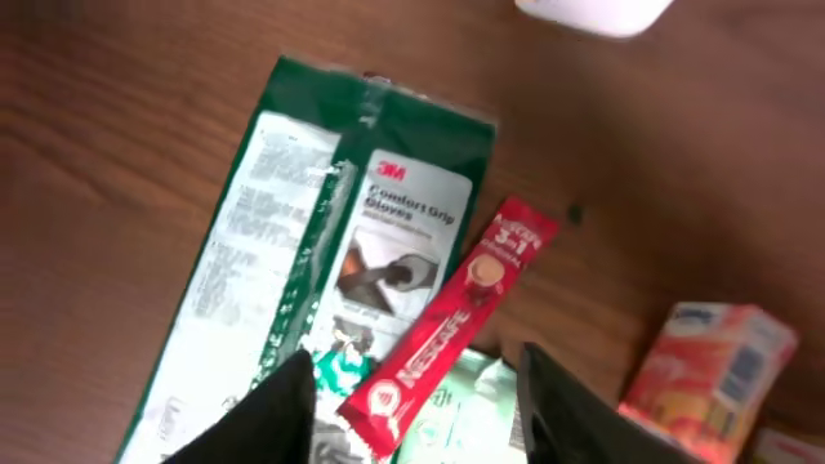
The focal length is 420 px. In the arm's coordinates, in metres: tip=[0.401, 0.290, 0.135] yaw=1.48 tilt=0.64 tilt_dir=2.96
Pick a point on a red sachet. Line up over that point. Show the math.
Red sachet: pixel (379, 410)
Spot straight below the gripper: (392, 347)
Offset right in the picture ≈ -0.005 m
Offset up in the picture ≈ -0.030 m
Picture right, in the arm's axes = (cos(yaw), sin(yaw)) = (cos(1.48), sin(1.48)) = (0.091, 0.996)
Picture up, in the arm's axes = (-sin(yaw), cos(yaw)) = (-0.996, 0.091)
Move = offset right × picture right + offset up × picture up = -0.005 × (0.091, 0.996) + (-0.030) × (-0.996, 0.091) = (0.029, -0.008) m
New position = tip + move = (0.401, 0.290) + (0.029, -0.008) = (0.430, 0.282) m
Distance to move = √(0.029² + (-0.008)²) = 0.030 m
Lined up already (within 0.02 m)? 0.030 ≥ 0.02, so no
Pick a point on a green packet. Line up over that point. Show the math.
Green packet: pixel (328, 257)
Spot straight below the gripper: (392, 347)
Offset right in the picture ≈ -0.034 m
Offset up in the picture ≈ 0.045 m
Picture right, in the arm's axes = (cos(yaw), sin(yaw)) = (cos(1.48), sin(1.48)) = (0.091, 0.996)
Picture up, in the arm's axes = (-sin(yaw), cos(yaw)) = (-0.996, 0.091)
Move = offset right × picture right + offset up × picture up = -0.034 × (0.091, 0.996) + 0.045 × (-0.996, 0.091) = (-0.048, -0.030) m
New position = tip + move = (0.401, 0.290) + (-0.048, -0.030) = (0.353, 0.260) m
Distance to move = √((-0.048)² + (-0.030)²) = 0.057 m
Lined up already (within 0.02 m)? 0.057 ≥ 0.02, so no
